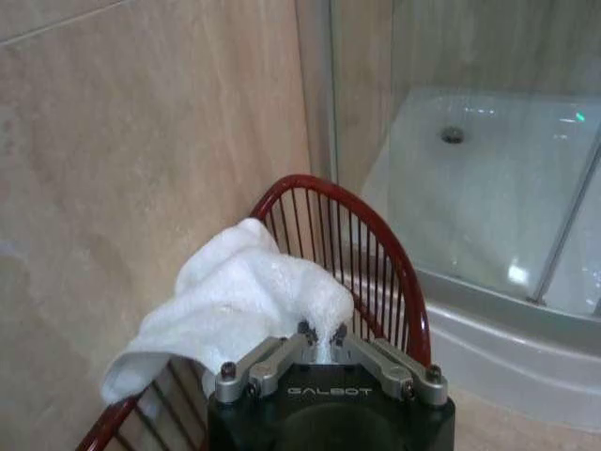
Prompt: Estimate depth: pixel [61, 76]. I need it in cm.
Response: 20.6

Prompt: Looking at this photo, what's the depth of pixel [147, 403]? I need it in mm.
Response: 297

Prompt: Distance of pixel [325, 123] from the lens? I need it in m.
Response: 0.487

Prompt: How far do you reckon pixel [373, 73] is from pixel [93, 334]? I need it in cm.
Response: 41.4

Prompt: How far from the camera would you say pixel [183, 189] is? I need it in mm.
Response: 311

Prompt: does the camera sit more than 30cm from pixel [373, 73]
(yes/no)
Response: Yes

